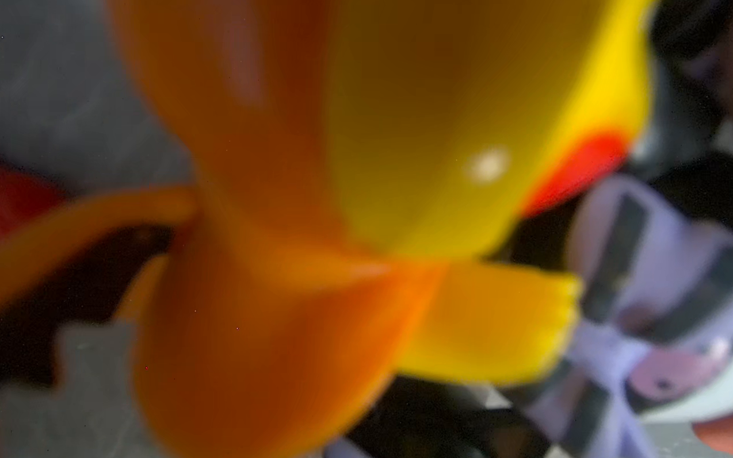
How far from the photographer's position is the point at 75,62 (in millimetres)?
53

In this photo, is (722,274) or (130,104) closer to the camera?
(722,274)

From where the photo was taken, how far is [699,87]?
0.04m

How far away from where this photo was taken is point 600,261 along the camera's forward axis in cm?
3.7

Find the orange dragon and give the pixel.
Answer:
[323,134]

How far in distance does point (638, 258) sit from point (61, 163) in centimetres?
7.8

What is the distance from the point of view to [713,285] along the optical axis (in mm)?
33

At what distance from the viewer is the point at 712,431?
8.2cm

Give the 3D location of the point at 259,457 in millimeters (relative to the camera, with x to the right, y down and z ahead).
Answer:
(-8, 17, 30)

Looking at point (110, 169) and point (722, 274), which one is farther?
point (110, 169)

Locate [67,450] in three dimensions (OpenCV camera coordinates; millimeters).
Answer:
(-79, 55, 107)

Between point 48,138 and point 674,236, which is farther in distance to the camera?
point 48,138

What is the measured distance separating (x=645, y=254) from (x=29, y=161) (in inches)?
3.24

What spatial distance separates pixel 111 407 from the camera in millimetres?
97

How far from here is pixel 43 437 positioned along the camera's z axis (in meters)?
0.10

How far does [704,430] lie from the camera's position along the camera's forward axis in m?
0.08
